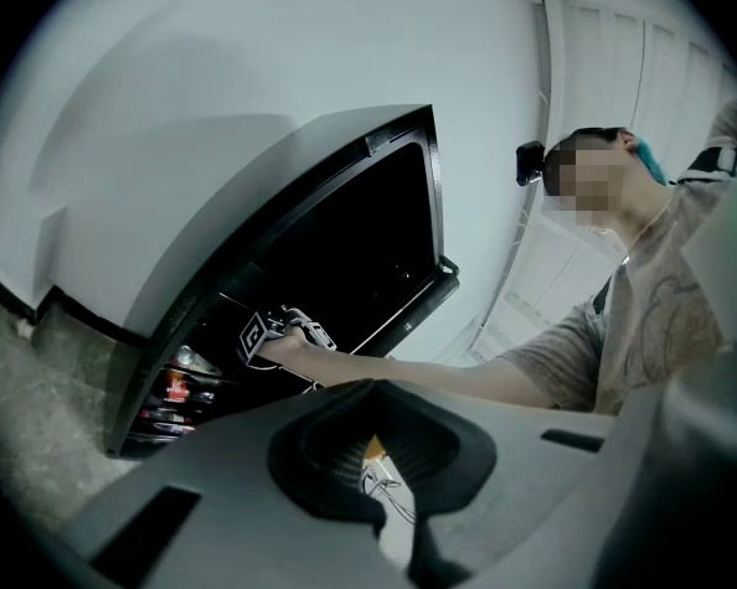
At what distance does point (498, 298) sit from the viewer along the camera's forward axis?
117.37 inches

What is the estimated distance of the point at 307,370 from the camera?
0.879 feet

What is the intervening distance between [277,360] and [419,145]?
1.227 ft

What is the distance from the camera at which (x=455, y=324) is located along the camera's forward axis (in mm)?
2714

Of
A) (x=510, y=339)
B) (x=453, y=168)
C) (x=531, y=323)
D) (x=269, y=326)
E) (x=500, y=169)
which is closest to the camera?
(x=269, y=326)

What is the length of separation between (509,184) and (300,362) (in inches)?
69.85

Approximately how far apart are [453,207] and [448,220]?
0.263 feet

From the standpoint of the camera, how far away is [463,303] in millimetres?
2237

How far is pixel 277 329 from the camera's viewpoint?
285 millimetres

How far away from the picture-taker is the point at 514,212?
4.808 ft

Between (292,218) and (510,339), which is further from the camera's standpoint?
(510,339)

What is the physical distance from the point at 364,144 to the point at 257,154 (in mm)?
382

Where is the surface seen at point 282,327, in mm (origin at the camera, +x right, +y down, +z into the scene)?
(-144, 56, 295)

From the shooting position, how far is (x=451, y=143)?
2.177 feet

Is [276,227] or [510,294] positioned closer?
[276,227]

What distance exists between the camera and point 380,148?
17.3cm

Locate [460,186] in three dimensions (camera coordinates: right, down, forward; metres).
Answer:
(0.513, -0.606, 0.890)

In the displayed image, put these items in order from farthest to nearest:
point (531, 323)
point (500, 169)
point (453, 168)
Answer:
1. point (531, 323)
2. point (500, 169)
3. point (453, 168)

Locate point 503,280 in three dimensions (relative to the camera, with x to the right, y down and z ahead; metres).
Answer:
(2.174, -0.219, 2.615)

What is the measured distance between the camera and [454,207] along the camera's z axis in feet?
3.235

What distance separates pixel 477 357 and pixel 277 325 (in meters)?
6.341

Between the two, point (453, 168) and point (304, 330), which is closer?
point (304, 330)

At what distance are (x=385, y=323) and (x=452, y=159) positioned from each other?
33.81 inches
